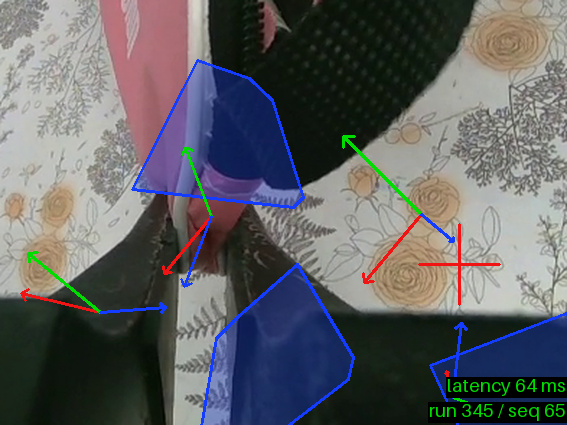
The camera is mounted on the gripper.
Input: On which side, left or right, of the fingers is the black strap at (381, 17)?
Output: Right
